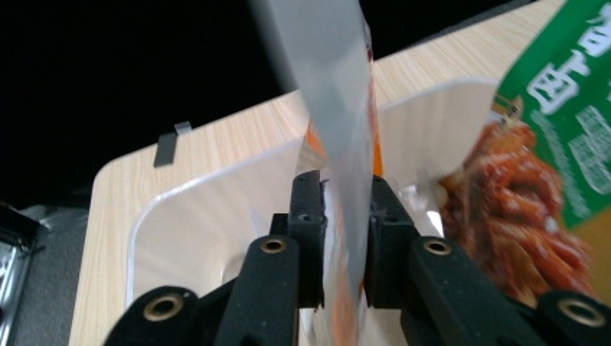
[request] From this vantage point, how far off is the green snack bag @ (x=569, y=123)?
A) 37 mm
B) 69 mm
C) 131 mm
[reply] C
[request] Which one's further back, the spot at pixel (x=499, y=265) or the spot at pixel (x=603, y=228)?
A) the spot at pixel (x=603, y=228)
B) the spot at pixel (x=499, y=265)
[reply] B
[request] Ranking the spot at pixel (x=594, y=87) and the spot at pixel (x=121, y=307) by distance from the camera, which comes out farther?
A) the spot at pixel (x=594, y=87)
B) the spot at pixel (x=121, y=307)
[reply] B
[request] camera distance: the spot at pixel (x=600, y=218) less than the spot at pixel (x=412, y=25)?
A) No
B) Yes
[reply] B
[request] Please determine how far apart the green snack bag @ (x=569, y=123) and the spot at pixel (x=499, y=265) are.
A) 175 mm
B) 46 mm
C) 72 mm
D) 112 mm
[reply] C
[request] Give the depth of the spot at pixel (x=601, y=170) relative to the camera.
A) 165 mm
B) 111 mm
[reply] B
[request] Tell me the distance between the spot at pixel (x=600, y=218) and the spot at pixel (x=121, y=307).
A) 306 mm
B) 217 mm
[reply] A
